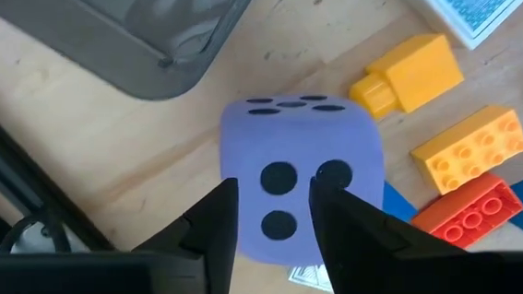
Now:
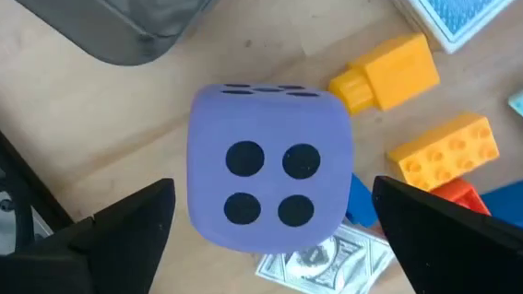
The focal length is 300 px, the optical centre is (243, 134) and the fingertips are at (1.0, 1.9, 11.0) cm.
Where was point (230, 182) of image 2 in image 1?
[265, 202]
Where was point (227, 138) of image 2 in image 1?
[260, 160]
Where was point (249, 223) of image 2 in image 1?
[286, 238]
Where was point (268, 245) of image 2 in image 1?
[303, 258]
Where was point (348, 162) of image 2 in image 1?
[379, 172]
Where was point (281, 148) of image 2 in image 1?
[313, 166]
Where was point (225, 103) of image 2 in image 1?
[254, 125]
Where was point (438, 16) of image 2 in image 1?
[458, 13]
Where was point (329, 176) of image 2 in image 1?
[363, 188]
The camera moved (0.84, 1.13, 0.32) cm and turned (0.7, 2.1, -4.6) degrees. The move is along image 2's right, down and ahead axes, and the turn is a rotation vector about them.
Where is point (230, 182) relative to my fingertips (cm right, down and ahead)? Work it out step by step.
In image 1: (265, 202)
Lens distortion: small
Corrected for the turn = (265, 202) rotated by (-0.7, -2.1, 4.6) degrees = (248, 207)
Parallax in y = 207 - 182 = 25 px
Pixels from centre = 207 - 134 = 73 px
Depth = (focal length · move down - pixels from centre · move ahead) / parallax = (300 · 1.13 - 73 · 0.32) / 25 = (339 - 23.36) / 25 = 315.64 / 25 = 12.6 cm
Right of the camera = (x - centre x) · depth / focal length = (230 - 243) · 12.6 / 300 = -0.5 cm
Down from the camera = (y - centre y) · depth / focal length = (182 - 134) · 12.6 / 300 = 2.0 cm
From the fingertips = (right, down, depth) - fingertips = (-0.5, 2.0, 12.6) - (1.0, 1.9, 11.0) = (-1.5, 0.1, 1.6) cm
Is that point where the fingertips would close? no
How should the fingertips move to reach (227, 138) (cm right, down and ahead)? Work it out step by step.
In image 1: (260, 160)
Lens distortion: small
Corrected for the turn = (260, 160) rotated by (-0.7, -2.1, 4.6) degrees = (247, 164)
Parallax in y = 164 - 138 = 26 px
Pixels from centre = 164 - 134 = 30 px
Depth = (focal length · move down - pixels from centre · move ahead) / parallax = (300 · 1.13 - 30 · 0.32) / 26 = (339 - 9.6) / 26 = 329.4 / 26 = 12.7 cm
Right of the camera = (x - centre x) · depth / focal length = (227 - 243) · 12.7 / 300 = -0.7 cm
Down from the camera = (y - centre y) · depth / focal length = (138 - 134) · 12.7 / 300 = 0.2 cm
From the fingertips = (right, down, depth) - fingertips = (-0.7, 0.2, 12.7) - (1.0, 1.9, 11.0) = (-1.7, -1.7, 1.7) cm
Is that point where the fingertips would close? no
